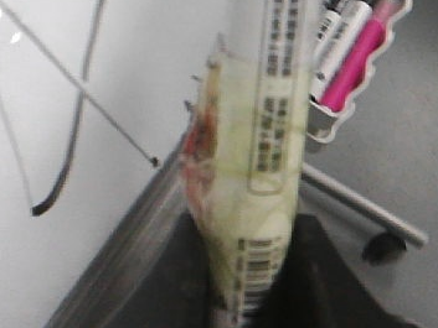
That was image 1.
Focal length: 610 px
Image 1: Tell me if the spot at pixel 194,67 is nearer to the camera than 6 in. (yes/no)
No
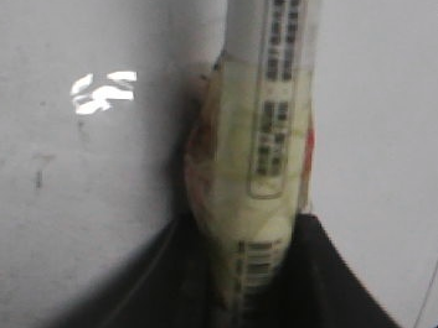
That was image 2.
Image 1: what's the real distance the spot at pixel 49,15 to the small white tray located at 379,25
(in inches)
13.4 in
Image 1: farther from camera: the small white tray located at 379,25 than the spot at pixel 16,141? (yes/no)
Yes
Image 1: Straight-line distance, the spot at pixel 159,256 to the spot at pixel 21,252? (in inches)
4.4 in
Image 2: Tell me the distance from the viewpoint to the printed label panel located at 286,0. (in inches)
3.0 in
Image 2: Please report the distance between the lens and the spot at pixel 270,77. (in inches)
3.2 in
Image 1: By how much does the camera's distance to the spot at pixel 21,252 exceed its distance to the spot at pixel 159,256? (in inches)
3.9 in
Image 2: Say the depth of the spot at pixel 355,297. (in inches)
3.4 in
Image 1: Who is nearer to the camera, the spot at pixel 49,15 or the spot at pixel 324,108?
The spot at pixel 49,15
